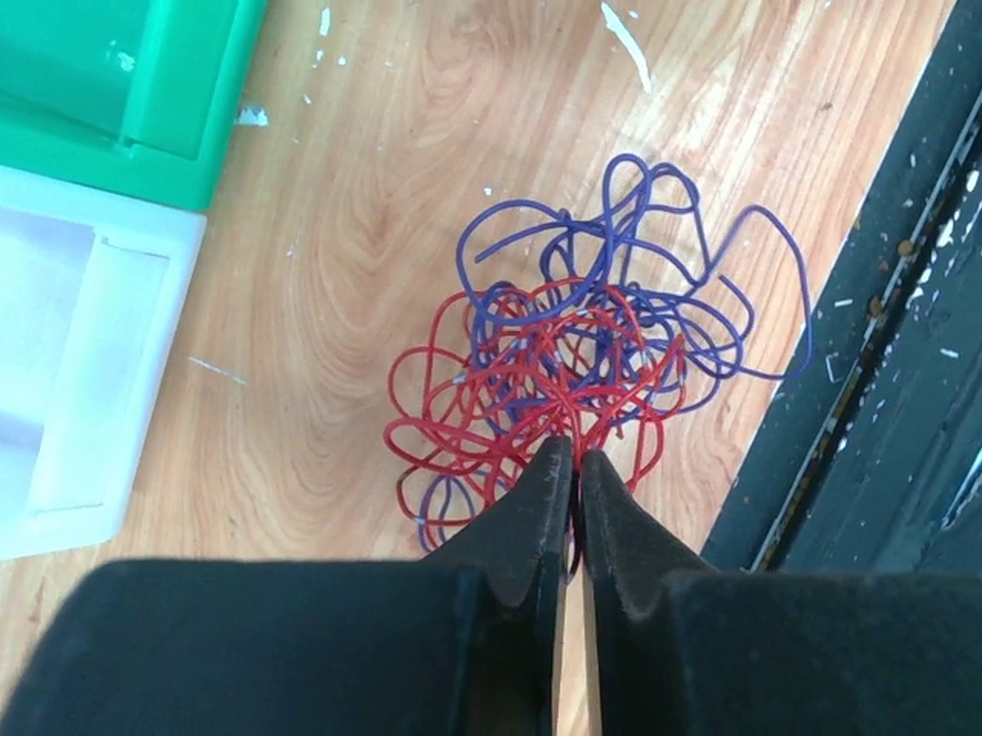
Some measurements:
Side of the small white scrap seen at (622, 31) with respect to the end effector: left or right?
Right.
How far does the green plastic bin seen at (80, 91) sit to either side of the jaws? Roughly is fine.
Left by 170 millimetres.
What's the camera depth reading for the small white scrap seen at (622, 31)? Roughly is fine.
Approximately 240 millimetres.
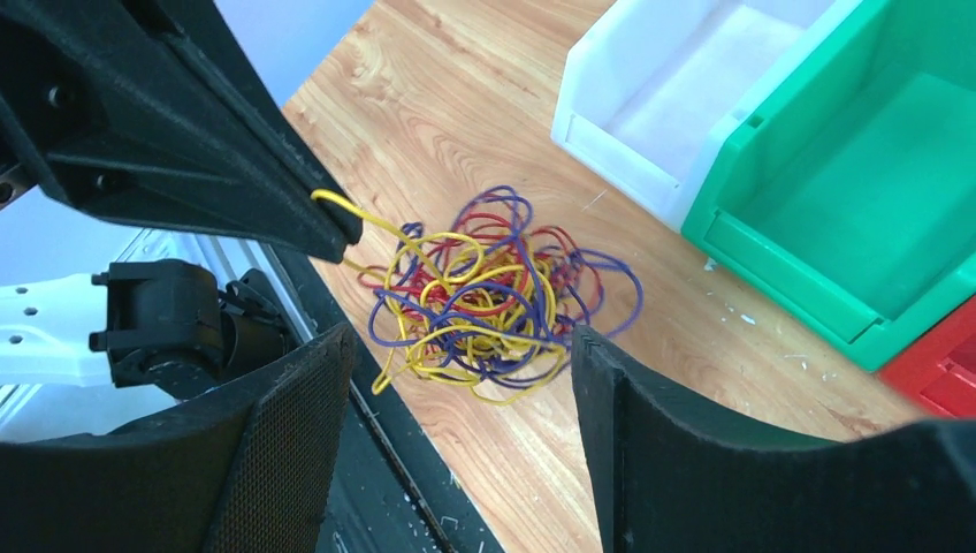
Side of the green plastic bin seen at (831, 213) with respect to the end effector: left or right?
Right.
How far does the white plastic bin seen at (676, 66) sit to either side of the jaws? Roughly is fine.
Right by 150 millimetres.
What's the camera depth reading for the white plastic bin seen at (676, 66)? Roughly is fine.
Approximately 369 millimetres.
